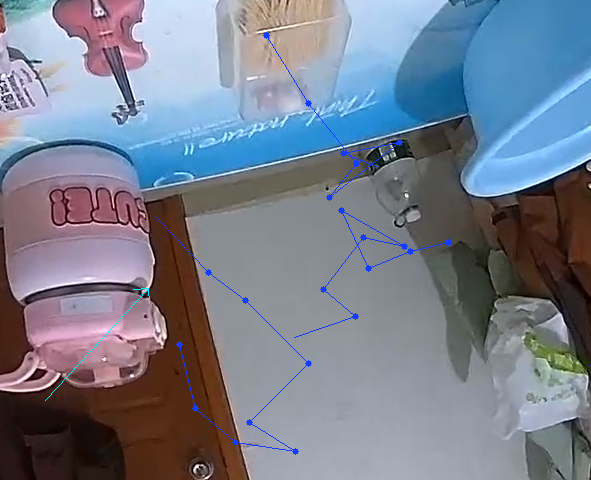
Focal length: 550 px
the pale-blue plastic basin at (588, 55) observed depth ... 261 millimetres
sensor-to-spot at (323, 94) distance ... 376 millimetres
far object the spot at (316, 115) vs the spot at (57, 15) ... the spot at (316, 115)
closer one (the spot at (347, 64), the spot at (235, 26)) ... the spot at (235, 26)
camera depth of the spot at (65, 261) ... 324 millimetres
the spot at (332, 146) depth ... 488 millimetres
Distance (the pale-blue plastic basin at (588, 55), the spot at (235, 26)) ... 200 millimetres
